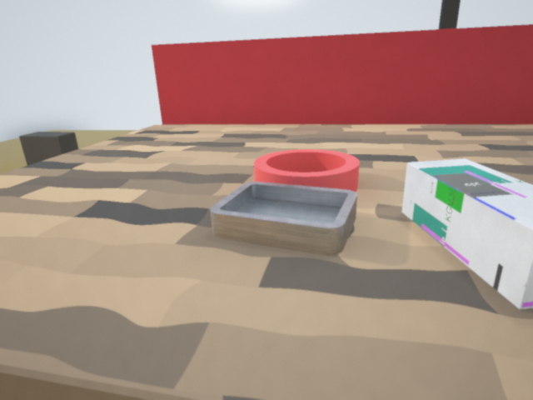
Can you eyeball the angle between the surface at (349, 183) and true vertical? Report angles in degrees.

approximately 0°

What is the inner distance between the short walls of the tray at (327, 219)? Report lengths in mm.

approximately 80 millimeters

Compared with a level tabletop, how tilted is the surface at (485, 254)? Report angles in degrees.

approximately 90°

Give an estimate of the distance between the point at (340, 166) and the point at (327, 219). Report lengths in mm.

approximately 115 millimeters

